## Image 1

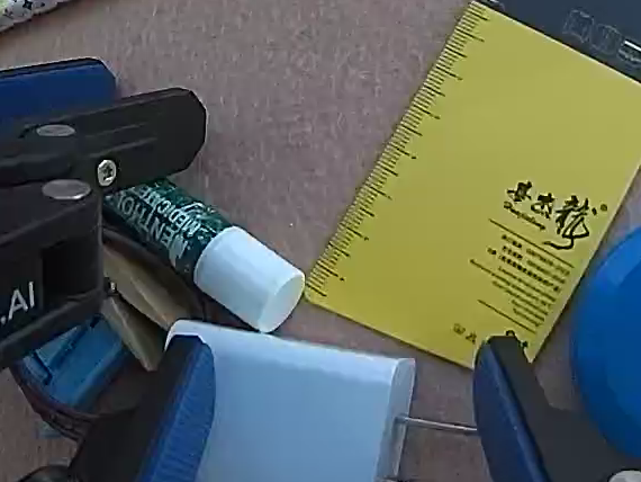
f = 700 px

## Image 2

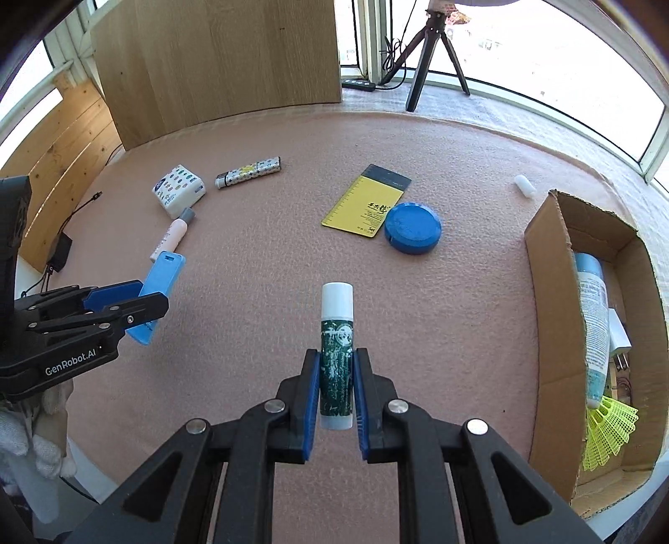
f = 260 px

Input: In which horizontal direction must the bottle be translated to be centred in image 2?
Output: Right
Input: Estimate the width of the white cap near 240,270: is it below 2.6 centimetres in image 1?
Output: Yes
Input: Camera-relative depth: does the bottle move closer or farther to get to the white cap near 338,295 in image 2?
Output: Closer
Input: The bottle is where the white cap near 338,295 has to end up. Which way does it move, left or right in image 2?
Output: Left
